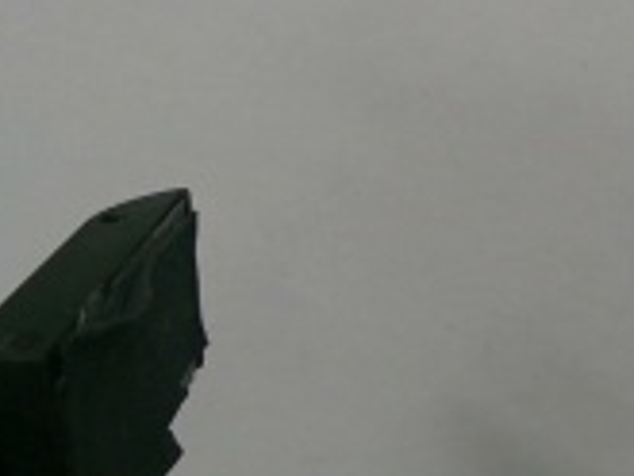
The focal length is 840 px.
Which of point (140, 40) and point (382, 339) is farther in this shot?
point (140, 40)

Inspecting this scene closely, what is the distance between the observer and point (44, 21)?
0.719 ft

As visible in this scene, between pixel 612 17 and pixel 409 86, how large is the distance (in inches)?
2.19

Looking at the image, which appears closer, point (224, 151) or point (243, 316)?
point (243, 316)

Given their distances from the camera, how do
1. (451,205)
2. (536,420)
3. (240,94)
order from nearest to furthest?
(536,420)
(451,205)
(240,94)

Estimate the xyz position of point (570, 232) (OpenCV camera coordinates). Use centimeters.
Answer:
(5.3, -0.1, 17.0)

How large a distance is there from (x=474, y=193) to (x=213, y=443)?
0.073 m

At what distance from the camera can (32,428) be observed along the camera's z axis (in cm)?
7.0

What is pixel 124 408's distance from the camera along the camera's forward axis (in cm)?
8.0

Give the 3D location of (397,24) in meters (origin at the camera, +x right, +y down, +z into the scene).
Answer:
(0.021, -0.053, 0.206)

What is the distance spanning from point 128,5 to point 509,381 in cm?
13.7

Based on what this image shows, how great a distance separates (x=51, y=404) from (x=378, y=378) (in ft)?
0.317

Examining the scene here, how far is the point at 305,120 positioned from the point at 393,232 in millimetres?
37

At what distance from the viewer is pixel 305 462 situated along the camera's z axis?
0.500 ft

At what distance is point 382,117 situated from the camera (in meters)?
0.191

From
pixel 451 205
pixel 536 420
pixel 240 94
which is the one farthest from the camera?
pixel 240 94

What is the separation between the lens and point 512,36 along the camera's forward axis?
0.200 meters

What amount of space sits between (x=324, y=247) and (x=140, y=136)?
53 millimetres

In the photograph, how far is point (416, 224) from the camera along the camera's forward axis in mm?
175

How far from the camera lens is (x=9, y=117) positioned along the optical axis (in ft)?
0.667

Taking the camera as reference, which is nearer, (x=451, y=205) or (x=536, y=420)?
(x=536, y=420)

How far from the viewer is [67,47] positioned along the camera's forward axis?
0.700 ft

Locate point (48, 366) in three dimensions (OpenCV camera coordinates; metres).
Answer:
(-0.021, 0.010, 0.068)
